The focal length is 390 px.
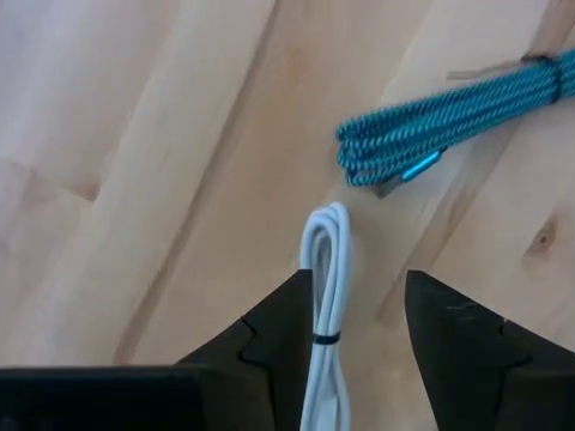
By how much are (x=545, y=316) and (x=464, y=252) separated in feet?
0.163

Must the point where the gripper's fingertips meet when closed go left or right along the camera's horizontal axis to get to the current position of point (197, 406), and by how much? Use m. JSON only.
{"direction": "left", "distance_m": 0.029}

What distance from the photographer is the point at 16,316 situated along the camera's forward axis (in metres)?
0.195

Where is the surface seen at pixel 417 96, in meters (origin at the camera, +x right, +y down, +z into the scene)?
(0.055, -0.051, 0.160)

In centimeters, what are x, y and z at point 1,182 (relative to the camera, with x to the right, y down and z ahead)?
(-12.7, -1.5, 18.6)

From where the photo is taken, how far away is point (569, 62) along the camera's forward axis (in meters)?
0.140

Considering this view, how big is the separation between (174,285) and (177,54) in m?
0.101

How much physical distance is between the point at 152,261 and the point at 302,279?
0.107m

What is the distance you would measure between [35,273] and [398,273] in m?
0.168

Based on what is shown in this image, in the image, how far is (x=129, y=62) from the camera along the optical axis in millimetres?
172

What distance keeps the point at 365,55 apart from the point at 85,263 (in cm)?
15.6

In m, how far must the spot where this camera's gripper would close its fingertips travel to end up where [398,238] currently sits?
0.068

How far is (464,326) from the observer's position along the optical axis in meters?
0.068

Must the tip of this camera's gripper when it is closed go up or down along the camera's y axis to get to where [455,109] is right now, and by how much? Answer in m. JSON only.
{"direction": "up", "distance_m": 0.061}

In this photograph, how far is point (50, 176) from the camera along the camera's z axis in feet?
0.601

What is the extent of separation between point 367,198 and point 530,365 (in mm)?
118

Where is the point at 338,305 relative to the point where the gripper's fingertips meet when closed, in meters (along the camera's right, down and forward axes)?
(0.001, 0.019, 0.057)

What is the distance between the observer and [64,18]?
17.2cm

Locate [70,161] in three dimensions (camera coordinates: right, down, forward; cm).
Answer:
(-9.5, -2.4, 18.1)

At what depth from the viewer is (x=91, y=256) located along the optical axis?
0.611ft

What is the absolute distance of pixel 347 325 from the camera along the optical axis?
17.7 centimetres

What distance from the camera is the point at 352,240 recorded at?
0.171 m

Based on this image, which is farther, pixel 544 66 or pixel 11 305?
pixel 11 305
